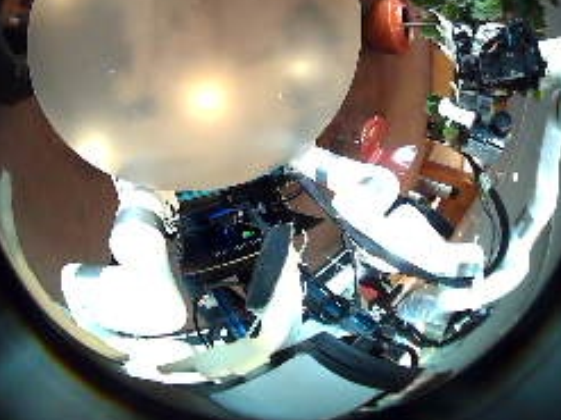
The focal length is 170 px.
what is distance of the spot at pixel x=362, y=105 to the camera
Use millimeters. around 1615 mm
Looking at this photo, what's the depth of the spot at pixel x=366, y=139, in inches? around 50.8 in
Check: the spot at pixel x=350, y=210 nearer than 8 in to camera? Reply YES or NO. NO
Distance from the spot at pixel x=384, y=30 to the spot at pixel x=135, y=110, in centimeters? around 197.7 cm
